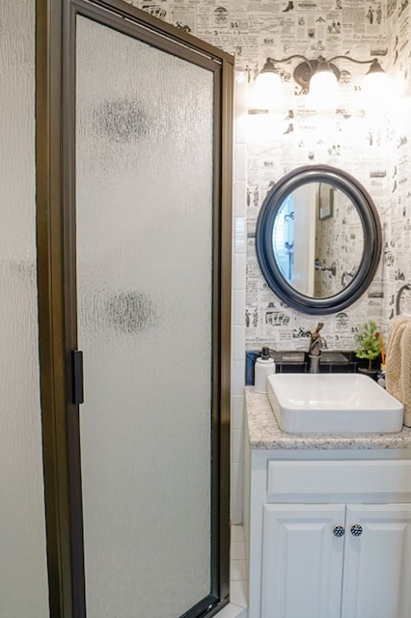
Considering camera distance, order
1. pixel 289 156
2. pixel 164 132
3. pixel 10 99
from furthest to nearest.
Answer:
pixel 289 156 > pixel 164 132 > pixel 10 99

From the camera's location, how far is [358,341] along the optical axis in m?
1.94

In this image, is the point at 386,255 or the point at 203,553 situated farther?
the point at 386,255

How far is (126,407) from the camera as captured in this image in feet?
4.12

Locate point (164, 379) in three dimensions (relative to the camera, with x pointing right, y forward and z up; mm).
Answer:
(-129, 1344, -219)

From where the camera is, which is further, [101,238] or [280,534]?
[280,534]

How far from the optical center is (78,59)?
1.02 m

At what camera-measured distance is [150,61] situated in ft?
3.86

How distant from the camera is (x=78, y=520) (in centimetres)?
116

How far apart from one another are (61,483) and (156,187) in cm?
85

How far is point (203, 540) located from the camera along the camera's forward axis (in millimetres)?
1518

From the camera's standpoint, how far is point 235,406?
1976 mm

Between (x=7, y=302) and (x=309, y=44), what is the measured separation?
1698 millimetres

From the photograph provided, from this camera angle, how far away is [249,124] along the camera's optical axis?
72.3 inches

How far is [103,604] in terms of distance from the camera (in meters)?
1.26

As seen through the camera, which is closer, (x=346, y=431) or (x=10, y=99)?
(x=10, y=99)

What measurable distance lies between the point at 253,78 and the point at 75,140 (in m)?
1.13

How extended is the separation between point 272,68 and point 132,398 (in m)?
1.46

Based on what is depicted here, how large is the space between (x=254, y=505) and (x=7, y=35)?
154 centimetres

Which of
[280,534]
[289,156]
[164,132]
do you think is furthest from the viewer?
[289,156]

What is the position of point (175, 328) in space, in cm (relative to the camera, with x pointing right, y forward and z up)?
(-10, 135, -6)

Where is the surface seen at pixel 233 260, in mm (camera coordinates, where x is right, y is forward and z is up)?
(130, 1893, 227)

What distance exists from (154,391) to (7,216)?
0.66m
